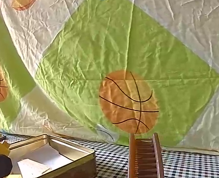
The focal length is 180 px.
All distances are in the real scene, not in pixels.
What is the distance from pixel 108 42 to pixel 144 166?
0.39 m

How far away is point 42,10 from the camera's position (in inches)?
20.93

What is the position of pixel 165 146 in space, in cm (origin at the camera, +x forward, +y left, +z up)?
(43.9, -14.4, -14.7)

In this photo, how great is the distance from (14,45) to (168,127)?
23.48 inches

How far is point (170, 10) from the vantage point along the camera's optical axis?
416 mm

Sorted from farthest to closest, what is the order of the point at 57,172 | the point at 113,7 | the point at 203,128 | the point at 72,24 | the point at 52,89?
1. the point at 52,89
2. the point at 72,24
3. the point at 113,7
4. the point at 203,128
5. the point at 57,172

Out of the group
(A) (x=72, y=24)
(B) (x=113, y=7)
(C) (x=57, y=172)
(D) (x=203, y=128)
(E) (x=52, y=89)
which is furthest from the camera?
(E) (x=52, y=89)

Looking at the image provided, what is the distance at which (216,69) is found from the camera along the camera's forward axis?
38.2 centimetres

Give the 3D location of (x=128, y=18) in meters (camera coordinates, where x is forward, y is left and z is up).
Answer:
(0.448, -0.041, 0.183)

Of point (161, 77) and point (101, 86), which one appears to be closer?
point (161, 77)

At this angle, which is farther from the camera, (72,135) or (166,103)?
(72,135)

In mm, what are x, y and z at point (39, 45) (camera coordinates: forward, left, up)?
(534, 219, 145)

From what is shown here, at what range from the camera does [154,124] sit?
433 mm

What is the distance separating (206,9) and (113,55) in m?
0.27

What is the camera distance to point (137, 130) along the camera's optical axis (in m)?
0.45

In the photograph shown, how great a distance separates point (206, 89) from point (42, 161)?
0.42 meters

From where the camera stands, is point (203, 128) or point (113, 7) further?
point (113, 7)

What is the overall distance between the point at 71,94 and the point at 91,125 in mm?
107

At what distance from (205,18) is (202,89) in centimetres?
18.3

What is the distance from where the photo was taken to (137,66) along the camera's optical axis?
44.3 centimetres

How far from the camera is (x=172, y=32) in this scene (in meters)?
0.42

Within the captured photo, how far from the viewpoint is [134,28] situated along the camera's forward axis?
44.4 cm

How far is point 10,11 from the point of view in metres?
0.58
